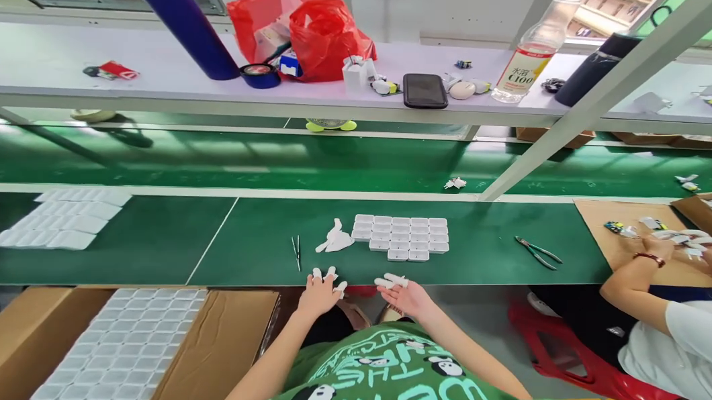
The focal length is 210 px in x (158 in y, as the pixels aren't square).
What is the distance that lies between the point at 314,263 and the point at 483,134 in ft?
3.646

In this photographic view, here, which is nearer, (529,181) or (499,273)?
(499,273)

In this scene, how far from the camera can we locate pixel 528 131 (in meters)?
0.844

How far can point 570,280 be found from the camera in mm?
540

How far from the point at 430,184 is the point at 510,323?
3.896 ft

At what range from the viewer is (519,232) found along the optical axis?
620mm

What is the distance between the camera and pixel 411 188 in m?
0.765

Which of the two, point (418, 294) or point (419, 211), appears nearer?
point (418, 294)

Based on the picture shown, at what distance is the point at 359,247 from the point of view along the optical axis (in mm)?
677

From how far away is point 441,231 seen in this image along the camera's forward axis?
60.6 cm

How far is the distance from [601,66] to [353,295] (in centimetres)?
137.7

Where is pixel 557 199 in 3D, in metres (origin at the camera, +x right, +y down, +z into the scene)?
(0.776, 0.003, 0.675)

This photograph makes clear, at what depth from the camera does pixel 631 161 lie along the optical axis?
2.485 ft

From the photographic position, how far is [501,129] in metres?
1.027

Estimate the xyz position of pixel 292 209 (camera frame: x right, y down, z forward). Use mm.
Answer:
(-205, 40, 775)

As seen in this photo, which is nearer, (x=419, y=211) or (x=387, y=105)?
(x=387, y=105)

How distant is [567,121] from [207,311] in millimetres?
1086

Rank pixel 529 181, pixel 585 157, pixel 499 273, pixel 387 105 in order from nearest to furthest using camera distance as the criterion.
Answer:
pixel 387 105, pixel 499 273, pixel 529 181, pixel 585 157

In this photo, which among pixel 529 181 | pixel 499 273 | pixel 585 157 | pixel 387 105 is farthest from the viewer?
pixel 585 157

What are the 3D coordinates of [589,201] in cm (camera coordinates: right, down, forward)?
(90.1, 1.2, 65.0)

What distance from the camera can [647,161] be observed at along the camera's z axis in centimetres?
74.7

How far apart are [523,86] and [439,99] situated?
0.495ft

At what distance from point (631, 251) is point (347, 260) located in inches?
36.67
